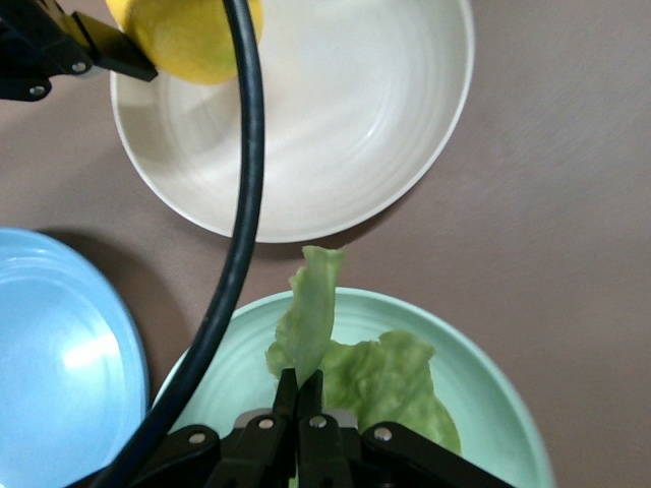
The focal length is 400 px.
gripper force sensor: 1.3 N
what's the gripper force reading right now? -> 1.3 N
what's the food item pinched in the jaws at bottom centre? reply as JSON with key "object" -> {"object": "lettuce leaf"}
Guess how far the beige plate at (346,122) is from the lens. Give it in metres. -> Maybe 0.222m.
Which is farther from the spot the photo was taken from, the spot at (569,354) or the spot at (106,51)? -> Probably the spot at (569,354).
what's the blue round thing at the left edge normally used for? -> It's normally used for serving or holding food.
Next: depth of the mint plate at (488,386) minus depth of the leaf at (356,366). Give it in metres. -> Just about 0.028m.
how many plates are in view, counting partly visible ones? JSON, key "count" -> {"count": 3}
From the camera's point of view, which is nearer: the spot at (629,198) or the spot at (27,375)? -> The closer one is the spot at (629,198).
